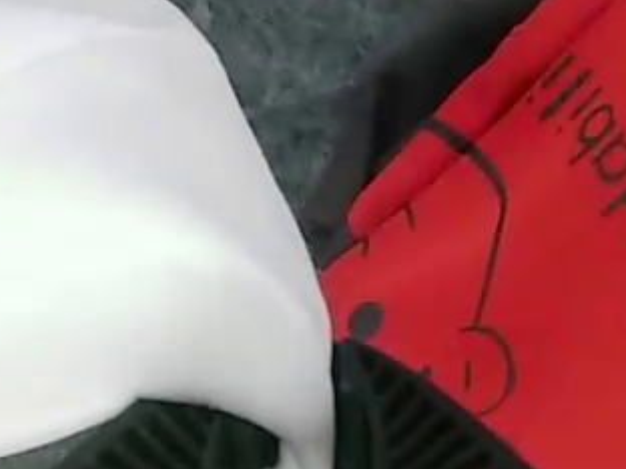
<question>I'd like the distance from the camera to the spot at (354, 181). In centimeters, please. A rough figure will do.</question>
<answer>27</answer>
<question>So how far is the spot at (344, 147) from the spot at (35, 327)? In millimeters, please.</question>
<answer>153</answer>
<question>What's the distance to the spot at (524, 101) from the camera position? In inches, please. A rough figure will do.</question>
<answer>9</answer>
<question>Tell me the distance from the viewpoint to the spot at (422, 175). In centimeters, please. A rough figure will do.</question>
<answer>24</answer>
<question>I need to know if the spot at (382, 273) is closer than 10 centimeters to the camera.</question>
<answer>Nope</answer>
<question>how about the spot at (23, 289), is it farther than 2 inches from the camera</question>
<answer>Yep</answer>
